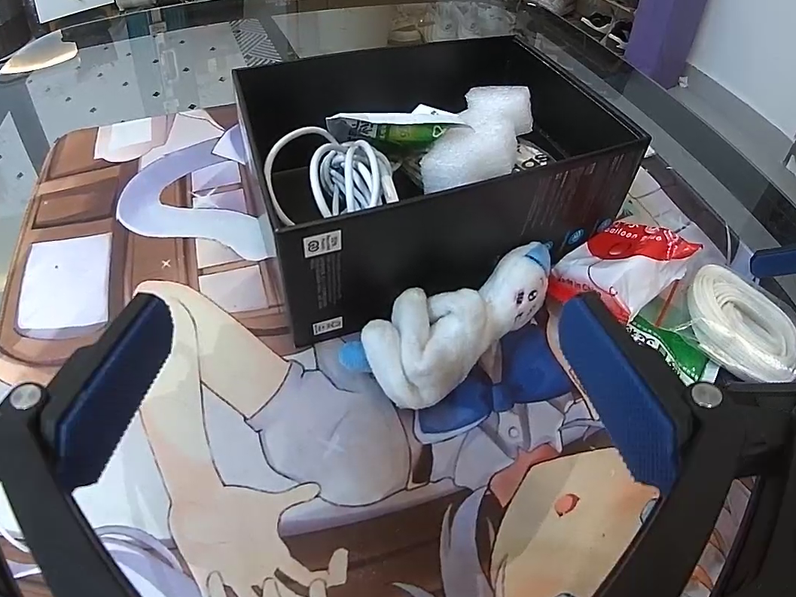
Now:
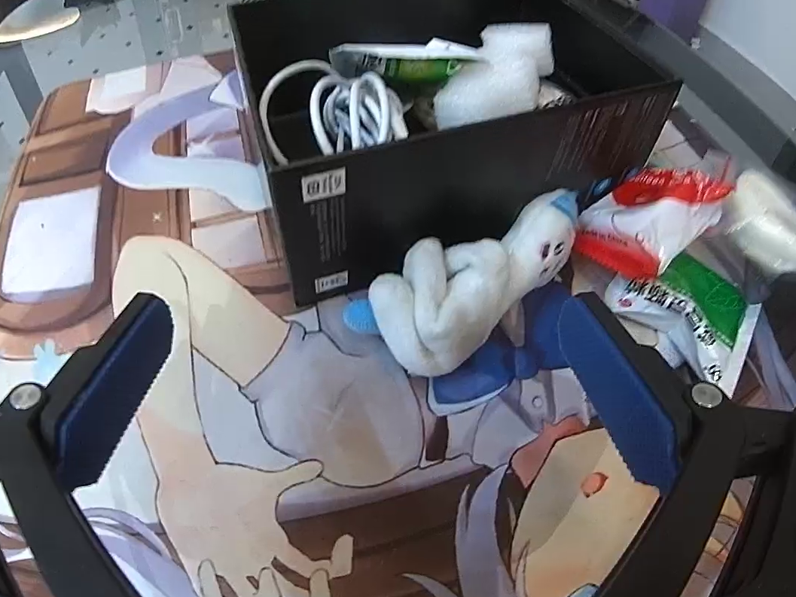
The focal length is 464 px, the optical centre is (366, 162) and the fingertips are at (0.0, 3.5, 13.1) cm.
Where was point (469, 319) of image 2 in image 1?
[449, 359]
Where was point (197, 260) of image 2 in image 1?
[205, 305]
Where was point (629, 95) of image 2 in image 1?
[598, 156]
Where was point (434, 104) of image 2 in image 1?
[420, 165]
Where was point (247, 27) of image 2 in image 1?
[251, 92]
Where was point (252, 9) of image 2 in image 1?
[256, 74]
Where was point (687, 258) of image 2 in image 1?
[655, 307]
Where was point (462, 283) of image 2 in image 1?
[443, 328]
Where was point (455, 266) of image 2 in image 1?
[437, 312]
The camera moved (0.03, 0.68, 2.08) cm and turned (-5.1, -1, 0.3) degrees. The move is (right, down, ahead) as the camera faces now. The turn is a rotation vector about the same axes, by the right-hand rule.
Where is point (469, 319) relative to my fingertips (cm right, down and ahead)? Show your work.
Match in image 1: (449, 359)
Lens distortion: too large to triangulate
Estimated depth: about 13.8 cm
Right of the camera: about 3.2 cm
Down from the camera: about 5.0 cm
From the fingertips = (right, down, depth) - fingertips = (3.2, 5.0, 13.8) - (0.0, 3.5, 13.1) = (3.2, 1.5, 0.7) cm
If I closed now, would that point be between the fingertips? maybe
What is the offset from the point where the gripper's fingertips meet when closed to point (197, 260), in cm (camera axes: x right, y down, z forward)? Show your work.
Match in image 1: (205, 305)
Lens distortion: too large to triangulate
Estimated depth: about 18.6 cm
Right of the camera: about -7.2 cm
Down from the camera: about 4.2 cm
From the fingertips = (right, down, depth) - fingertips = (-7.2, 4.2, 18.6) - (0.0, 3.5, 13.1) = (-7.2, 0.7, 5.5) cm
If I closed now, would that point be between the fingertips? no
